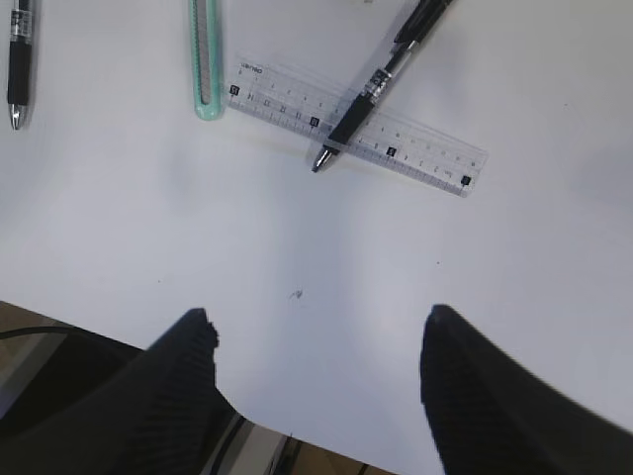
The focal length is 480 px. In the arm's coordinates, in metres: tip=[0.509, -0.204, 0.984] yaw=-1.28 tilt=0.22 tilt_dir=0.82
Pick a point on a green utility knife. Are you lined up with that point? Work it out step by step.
Green utility knife: pixel (210, 32)
Where the gripper would land: (341, 189)
Error right in the image ≈ -0.080 m
Error up in the image ≈ 0.094 m
Image right, in the arm's axes = (cos(yaw), sin(yaw)) = (cos(-1.28), sin(-1.28)) = (0.287, -0.958)
Image up, in the arm's axes = (-sin(yaw), cos(yaw)) = (0.958, 0.287)
Move = error right · image right + error up · image up = -0.080 · (0.287, -0.958) + 0.094 · (0.958, 0.287) = (0.067, 0.104) m
Target = tip + move = (0.509, -0.204) + (0.067, 0.104) = (0.576, -0.100) m
Distance to move = √(0.067² + 0.104²) = 0.124 m
Lined up (within 0.02 m)? 0.124 ≥ 0.02, so no
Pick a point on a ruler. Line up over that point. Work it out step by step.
Ruler: pixel (273, 93)
Where the gripper would land: (341, 189)
Error right in the image ≈ -0.041 m
Error up in the image ≈ 0.058 m
Image right, in the arm's axes = (cos(yaw), sin(yaw)) = (cos(-1.28), sin(-1.28)) = (0.287, -0.958)
Image up, in the arm's axes = (-sin(yaw), cos(yaw)) = (0.958, 0.287)
Move = error right · image right + error up · image up = -0.041 · (0.287, -0.958) + 0.058 · (0.958, 0.287) = (0.044, 0.056) m
Target = tip + move = (0.509, -0.204) + (0.044, 0.056) = (0.553, -0.148) m
Distance to move = √(0.044² + 0.056²) = 0.071 m
Lined up already (within 0.02 m)? 0.071 ≥ 0.02, so no
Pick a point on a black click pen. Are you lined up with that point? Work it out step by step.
Black click pen: pixel (407, 44)
Where the gripper would land: (341, 189)
Error right in the image ≈ 0.037 m
Error up in the image ≈ 0.086 m
Image right, in the arm's axes = (cos(yaw), sin(yaw)) = (cos(-1.28), sin(-1.28)) = (0.287, -0.958)
Image up, in the arm's axes = (-sin(yaw), cos(yaw)) = (0.958, 0.287)
Move = error right · image right + error up · image up = 0.037 · (0.287, -0.958) + 0.086 · (0.958, 0.287) = (0.093, -0.011) m
Target = tip + move = (0.509, -0.204) + (0.093, -0.011) = (0.602, -0.215) m
Distance to move = √(0.093² + (-0.011)²) = 0.094 m
Lined up (within 0.02 m)? 0.094 ≥ 0.02, so no
